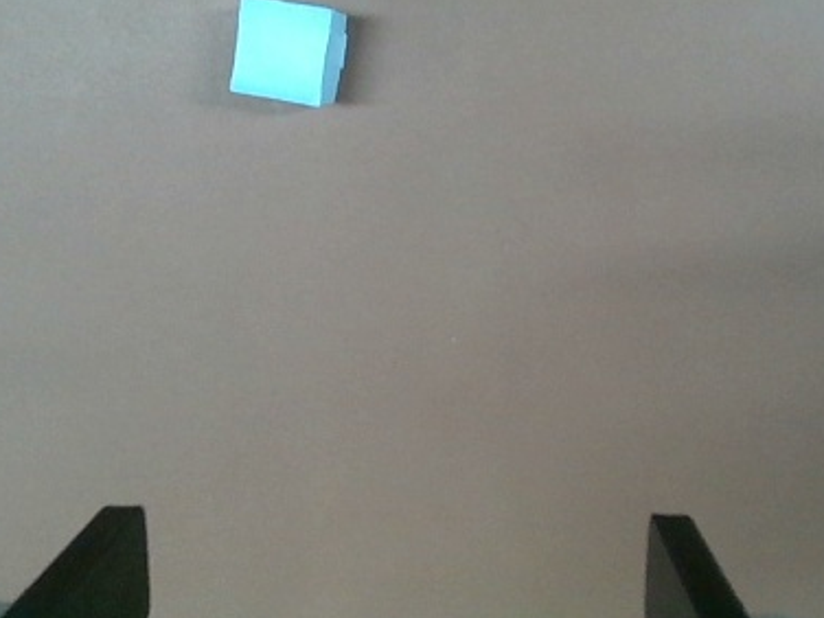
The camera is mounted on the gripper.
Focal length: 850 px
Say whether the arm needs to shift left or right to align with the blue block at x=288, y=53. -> Left.
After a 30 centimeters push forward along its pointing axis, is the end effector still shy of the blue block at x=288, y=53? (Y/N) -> Y.
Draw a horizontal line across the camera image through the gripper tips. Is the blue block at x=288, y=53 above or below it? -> Above.
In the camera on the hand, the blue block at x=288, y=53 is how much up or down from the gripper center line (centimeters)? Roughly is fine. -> Up by 15 centimeters.
